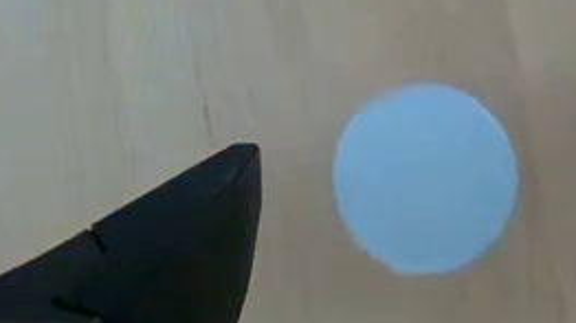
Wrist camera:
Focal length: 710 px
Operator: Teleop here, how wide is the pink white-capped bottle so I can set the jaws?
(1) 0.4 centimeters
(2) 2.6 centimeters
(3) 0.7 centimeters
(4) 1.3 centimeters
Robot: (2)
